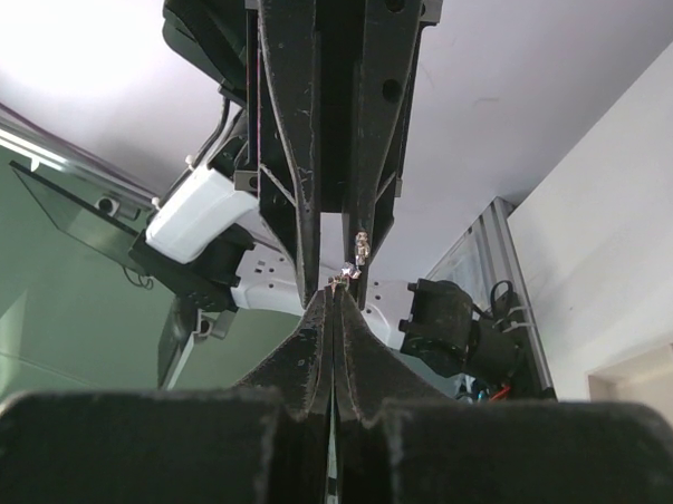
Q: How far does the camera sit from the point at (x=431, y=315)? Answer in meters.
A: 0.508 m.
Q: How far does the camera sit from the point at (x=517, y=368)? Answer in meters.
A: 0.535 m.
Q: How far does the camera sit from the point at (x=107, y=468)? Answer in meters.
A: 0.030 m.
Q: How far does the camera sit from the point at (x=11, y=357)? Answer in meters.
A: 1.533 m.
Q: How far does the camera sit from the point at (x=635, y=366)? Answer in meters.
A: 0.395 m.
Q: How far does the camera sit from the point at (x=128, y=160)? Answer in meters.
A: 0.815 m.
